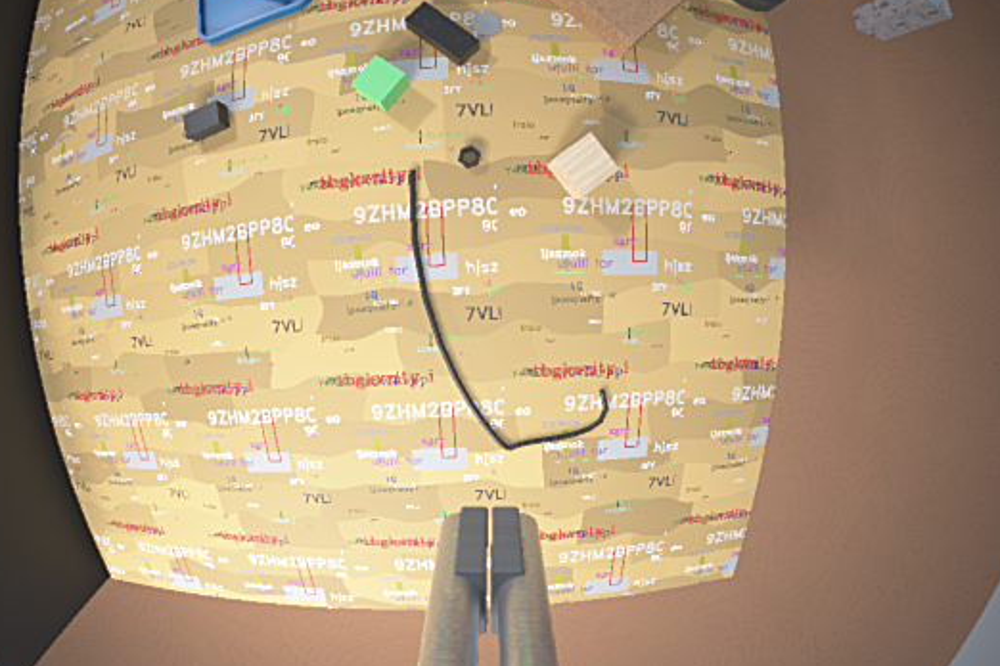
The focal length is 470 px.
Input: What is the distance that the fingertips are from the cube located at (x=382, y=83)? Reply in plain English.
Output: The cube located at (x=382, y=83) sits 32.2 cm from the gripper's fingertips.
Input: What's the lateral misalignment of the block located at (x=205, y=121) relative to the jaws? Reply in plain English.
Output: The lateral offset of the block located at (x=205, y=121) from the gripper fingertips is 23.6 cm left.
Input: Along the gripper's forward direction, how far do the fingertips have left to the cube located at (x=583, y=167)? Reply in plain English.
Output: The gripper's remaining advance to be level with the cube located at (x=583, y=167) is 23.6 cm.
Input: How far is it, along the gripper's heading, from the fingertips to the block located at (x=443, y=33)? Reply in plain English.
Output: The axial distance from the jaws to the block located at (x=443, y=33) is 25.0 cm.
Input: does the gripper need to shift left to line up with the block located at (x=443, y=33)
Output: yes
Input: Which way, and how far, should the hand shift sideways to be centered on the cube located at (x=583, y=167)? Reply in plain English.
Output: The left/right displacement of the cube located at (x=583, y=167) relative to the tool tip is 6.7 cm right.
